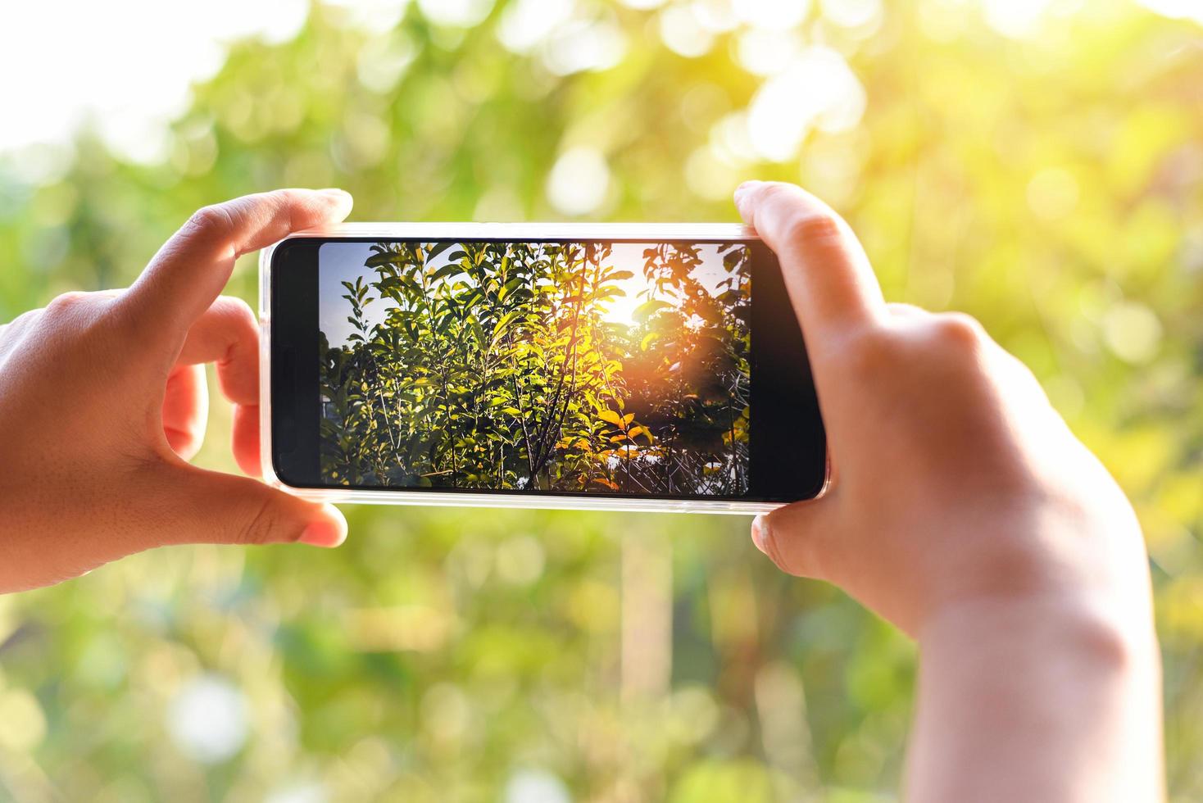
Question: Which is the closer of the two, pixel [587, 238] or pixel [494, 572]?
Answer: pixel [587, 238]

Question: Which is farther from the spot the photo was taken from, pixel [885, 358] or the smartphone at [534, 368]?
Answer: the smartphone at [534, 368]

Question: Depth of the phone case at [485, 496] from the viewer, in centimeters?
Answer: about 25.0 cm

Question: From this vantage point, how far off is pixel [951, 596], in centimeters?
Answer: about 17.8 cm

